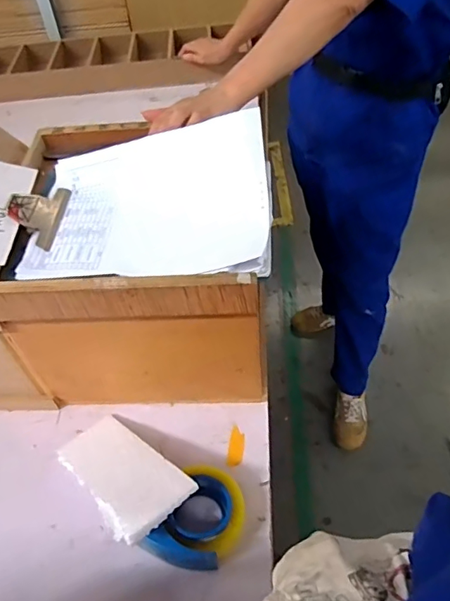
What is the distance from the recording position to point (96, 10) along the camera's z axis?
1636mm

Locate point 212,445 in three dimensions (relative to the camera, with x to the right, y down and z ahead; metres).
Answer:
(-0.018, 0.211, 0.701)

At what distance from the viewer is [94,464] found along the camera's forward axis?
0.64 metres

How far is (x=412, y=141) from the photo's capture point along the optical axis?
1.05 meters

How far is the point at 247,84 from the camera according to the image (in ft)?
2.37

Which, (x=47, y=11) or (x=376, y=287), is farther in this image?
(x=47, y=11)

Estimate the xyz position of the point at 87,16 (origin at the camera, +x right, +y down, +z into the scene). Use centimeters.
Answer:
(-44.8, -91.6, 165.0)

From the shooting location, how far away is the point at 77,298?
547mm

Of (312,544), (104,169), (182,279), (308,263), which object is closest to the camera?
(312,544)

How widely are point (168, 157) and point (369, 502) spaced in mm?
1231

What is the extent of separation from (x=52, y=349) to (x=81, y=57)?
1159 mm

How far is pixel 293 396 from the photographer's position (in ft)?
5.26

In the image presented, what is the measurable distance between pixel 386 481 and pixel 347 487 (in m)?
0.12

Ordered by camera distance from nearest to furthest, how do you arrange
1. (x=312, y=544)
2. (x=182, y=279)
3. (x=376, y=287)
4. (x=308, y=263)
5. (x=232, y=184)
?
(x=312, y=544), (x=182, y=279), (x=232, y=184), (x=376, y=287), (x=308, y=263)

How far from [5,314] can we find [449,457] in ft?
4.49

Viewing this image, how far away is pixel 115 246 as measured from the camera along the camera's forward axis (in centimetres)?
60.0

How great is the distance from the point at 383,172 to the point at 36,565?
0.97m

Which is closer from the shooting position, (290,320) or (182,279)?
(182,279)

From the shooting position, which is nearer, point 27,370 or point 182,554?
point 182,554

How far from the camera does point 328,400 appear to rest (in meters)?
1.61

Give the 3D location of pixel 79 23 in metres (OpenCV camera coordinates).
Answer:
(-0.478, -0.903, 1.667)

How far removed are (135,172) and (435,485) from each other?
1.27 metres

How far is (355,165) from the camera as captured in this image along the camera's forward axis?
3.568 feet
